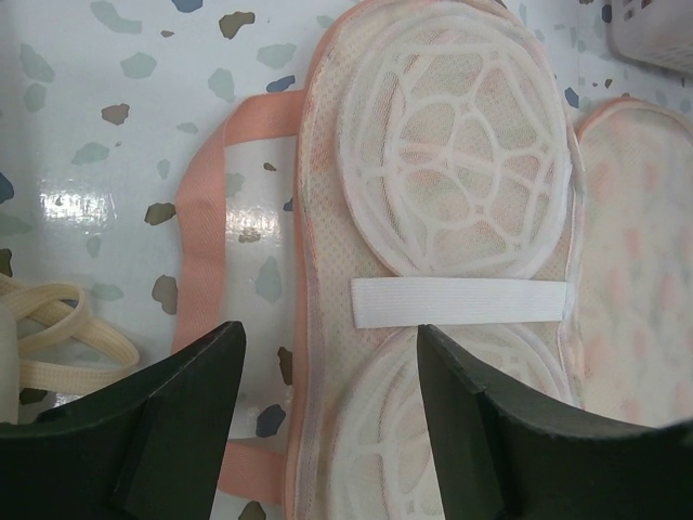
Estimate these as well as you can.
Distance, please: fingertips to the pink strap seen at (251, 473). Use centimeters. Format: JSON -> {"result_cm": 8.2}
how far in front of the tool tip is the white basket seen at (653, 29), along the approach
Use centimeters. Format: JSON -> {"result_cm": 21.6}
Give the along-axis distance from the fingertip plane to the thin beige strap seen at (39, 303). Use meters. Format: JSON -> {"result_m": 0.011}
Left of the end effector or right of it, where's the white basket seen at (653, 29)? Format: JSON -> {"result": "right"}
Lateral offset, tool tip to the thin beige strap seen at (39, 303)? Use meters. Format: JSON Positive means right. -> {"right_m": -0.107}
